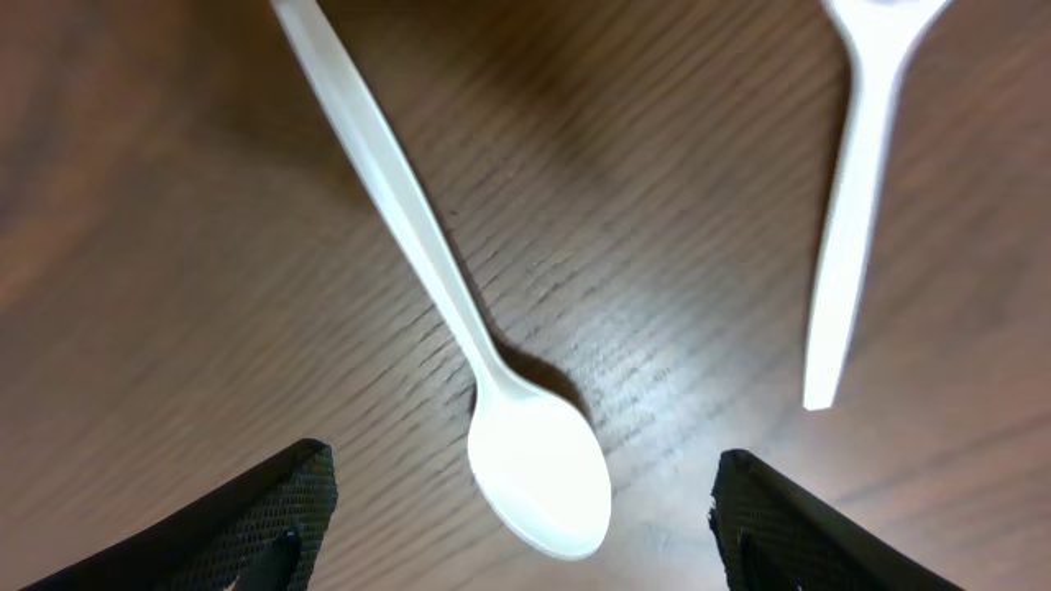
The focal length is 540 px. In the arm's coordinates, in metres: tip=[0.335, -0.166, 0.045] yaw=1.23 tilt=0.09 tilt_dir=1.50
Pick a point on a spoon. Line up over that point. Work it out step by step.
Spoon: pixel (534, 452)
Where the gripper would land: (503, 339)
Error right in the image ≈ 0.009 m
Error up in the image ≈ -0.036 m
Image right, in the arm's axes = (cos(yaw), sin(yaw)) = (cos(1.23), sin(1.23)) = (0.334, 0.942)
Image up, in the arm's axes = (-sin(yaw), cos(yaw)) = (-0.942, 0.334)
Move = error right * image right + error up * image up = 0.009 * (0.334, 0.942) + (-0.036) * (-0.942, 0.334) = (0.037, -0.004) m
Goal = tip + move = (0.335, -0.166) + (0.037, -0.004) = (0.372, -0.170) m
Distance to move = sqrt(0.037^2 + (-0.004)^2) = 0.037 m
Lined up to begin with (within 0.02 m)? 0.037 >= 0.02, so no
